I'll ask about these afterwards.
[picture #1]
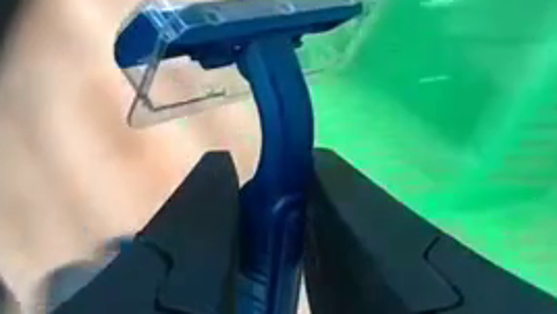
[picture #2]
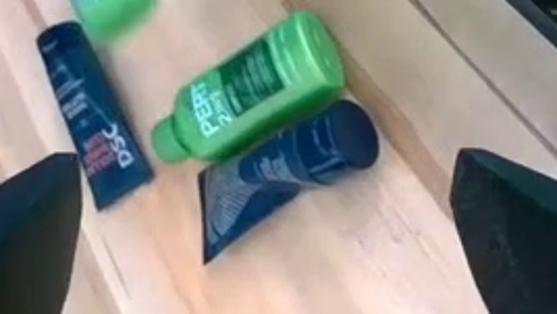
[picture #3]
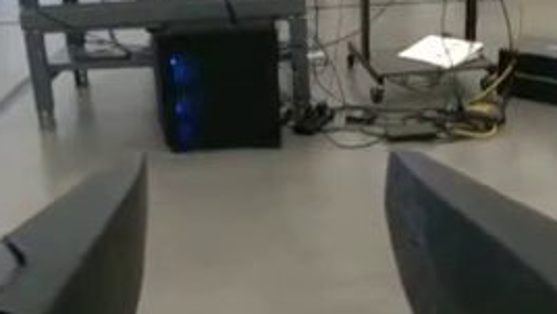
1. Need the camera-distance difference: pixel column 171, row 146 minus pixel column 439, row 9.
Around -163.0 cm
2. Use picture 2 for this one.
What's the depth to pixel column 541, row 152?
Around 24.5 cm
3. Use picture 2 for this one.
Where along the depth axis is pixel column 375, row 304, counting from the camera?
Around 28.3 cm
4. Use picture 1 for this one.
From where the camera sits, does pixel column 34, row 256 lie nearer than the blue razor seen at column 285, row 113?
No
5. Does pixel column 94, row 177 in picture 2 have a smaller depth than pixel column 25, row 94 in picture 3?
Yes
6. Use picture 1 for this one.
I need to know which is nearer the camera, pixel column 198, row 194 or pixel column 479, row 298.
Pixel column 479, row 298
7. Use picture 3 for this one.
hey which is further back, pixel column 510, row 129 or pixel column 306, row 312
Pixel column 510, row 129
